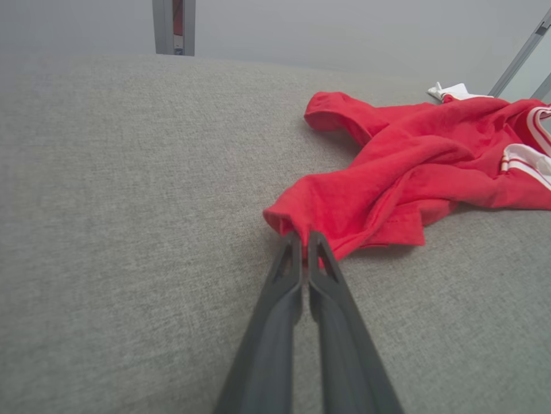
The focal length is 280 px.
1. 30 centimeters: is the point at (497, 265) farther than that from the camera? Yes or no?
no
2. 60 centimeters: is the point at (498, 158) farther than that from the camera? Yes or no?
no
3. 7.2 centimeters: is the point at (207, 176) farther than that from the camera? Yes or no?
yes
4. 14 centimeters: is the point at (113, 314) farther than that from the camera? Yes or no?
no
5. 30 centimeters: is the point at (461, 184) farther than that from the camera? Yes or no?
no
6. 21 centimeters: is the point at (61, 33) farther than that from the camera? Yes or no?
yes
